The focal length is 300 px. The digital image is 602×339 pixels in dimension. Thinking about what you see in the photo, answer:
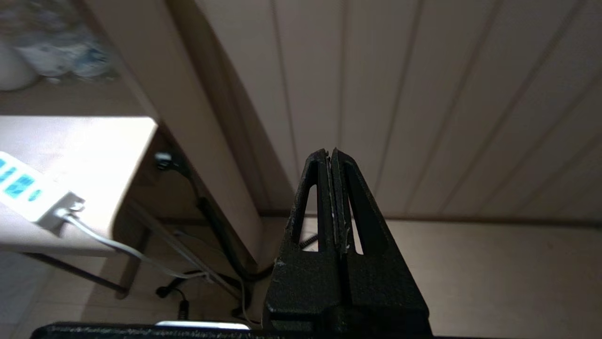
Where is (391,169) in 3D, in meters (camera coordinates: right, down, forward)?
(0.234, -0.001, 0.801)

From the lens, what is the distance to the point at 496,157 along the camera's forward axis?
70.1cm

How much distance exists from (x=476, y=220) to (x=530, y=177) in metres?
0.32

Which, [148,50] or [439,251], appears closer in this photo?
[148,50]

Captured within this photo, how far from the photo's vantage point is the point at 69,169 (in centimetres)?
45.3

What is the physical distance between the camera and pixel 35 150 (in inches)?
19.18

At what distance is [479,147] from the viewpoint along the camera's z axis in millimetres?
682

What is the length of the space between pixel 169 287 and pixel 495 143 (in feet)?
3.40

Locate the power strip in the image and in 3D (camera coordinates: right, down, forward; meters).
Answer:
(26, 190), at (-0.380, 0.029, 0.411)

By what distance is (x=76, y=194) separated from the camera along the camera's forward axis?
1.391 ft

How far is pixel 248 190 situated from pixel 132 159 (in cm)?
48.1

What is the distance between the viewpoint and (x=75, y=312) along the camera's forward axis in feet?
3.43

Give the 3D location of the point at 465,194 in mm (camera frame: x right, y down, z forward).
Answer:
(466, 70, 863)

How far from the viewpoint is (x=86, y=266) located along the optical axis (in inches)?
43.55

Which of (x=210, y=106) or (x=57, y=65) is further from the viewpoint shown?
(x=210, y=106)

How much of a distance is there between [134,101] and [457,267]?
1.04 metres

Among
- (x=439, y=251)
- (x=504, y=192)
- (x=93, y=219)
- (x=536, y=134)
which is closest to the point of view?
(x=93, y=219)

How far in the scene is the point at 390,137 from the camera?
0.70m
